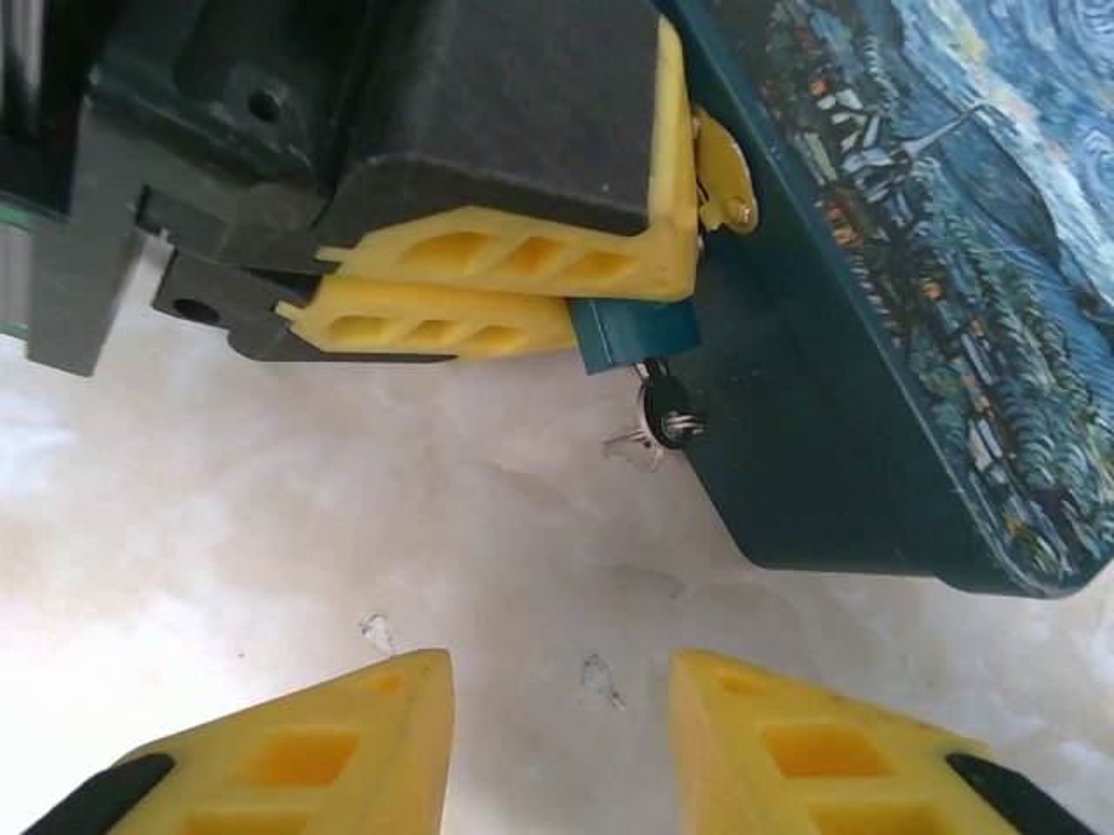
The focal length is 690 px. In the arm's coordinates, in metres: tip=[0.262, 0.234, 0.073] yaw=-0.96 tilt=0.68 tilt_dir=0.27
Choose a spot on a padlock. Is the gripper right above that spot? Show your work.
Padlock: pixel (637, 331)
Spot straight below the gripper: (483, 630)
Gap right in the picture: about 0.016 m
Gap up in the picture: about 0.054 m
Picture right, in the arm's axes = (cos(yaw), sin(yaw)) = (cos(-0.96), sin(-0.96)) = (0.574, -0.819)
Picture up, in the arm's axes = (-sin(yaw), cos(yaw)) = (0.819, 0.574)
Move = gap right * picture right + gap up * picture up = 0.016 * (0.574, -0.819) + 0.054 * (0.819, 0.574) = (0.053, 0.018) m
Target = tip + move = (0.262, 0.234) + (0.053, 0.018) = (0.315, 0.252) m
Length of the move = sqrt(0.053^2 + 0.018^2) = 0.056 m
Lined up (within 0.02 m)? 0.056 >= 0.02, so no
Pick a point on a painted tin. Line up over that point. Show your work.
Painted tin: pixel (871, 313)
Spot straight below the gripper: (483, 630)
Gap right in the picture: about 0.046 m
Gap up in the picture: about 0.054 m
Picture right, in the arm's axes = (cos(yaw), sin(yaw)) = (cos(-0.96), sin(-0.96)) = (0.574, -0.819)
Picture up, in the arm's axes = (-sin(yaw), cos(yaw)) = (0.819, 0.574)
Move = gap right * picture right + gap up * picture up = 0.046 * (0.574, -0.819) + 0.054 * (0.819, 0.574) = (0.071, -0.007) m
Target = tip + move = (0.262, 0.234) + (0.071, -0.007) = (0.333, 0.227) m
Length of the move = sqrt(0.071^2 + (-0.007)^2) = 0.071 m
Lined up to begin with (within 0.02 m)? 0.071 >= 0.02, so no
